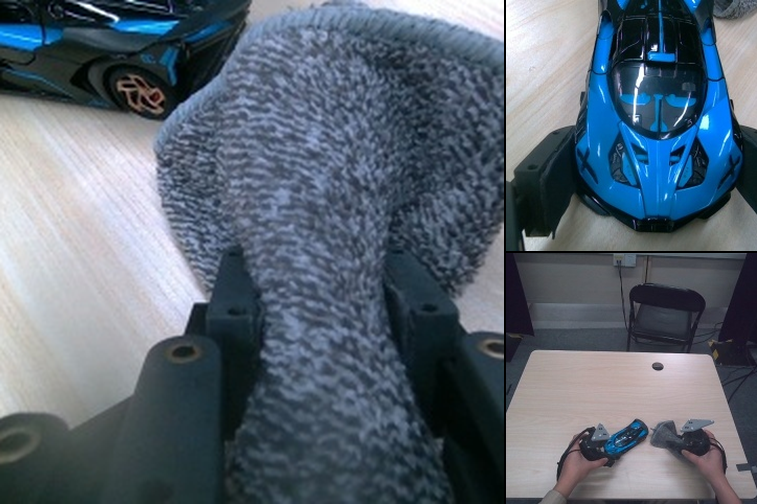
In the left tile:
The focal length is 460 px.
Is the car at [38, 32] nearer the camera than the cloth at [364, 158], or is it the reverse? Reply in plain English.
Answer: Weighing the car at [38, 32] against the cloth at [364, 158] for camera distance, the nearer is the cloth.
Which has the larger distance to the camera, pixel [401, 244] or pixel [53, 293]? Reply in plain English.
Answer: Measured from the camera, the farther of pixel [401, 244] and pixel [53, 293] is pixel [53, 293].
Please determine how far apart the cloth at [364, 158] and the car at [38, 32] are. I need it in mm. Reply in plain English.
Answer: The car at [38, 32] lies at a distance from the cloth at [364, 158] of about 120 millimeters.
